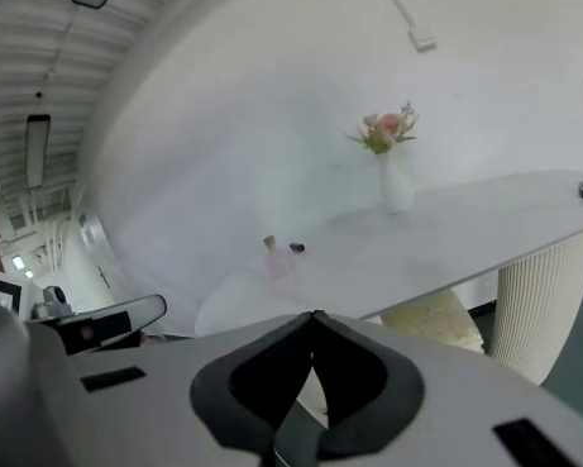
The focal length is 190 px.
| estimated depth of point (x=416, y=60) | 0.45 m. |
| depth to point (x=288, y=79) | 0.64 m. |
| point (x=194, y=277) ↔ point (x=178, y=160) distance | 0.76 m. |
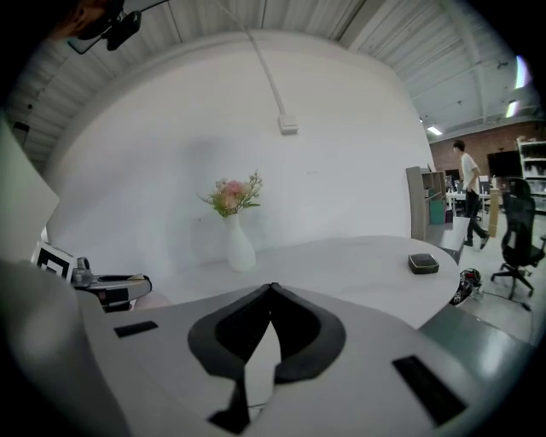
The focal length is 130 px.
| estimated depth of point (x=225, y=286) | 0.35 m. |
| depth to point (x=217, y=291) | 0.32 m. |
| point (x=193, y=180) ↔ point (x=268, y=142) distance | 0.39 m. |
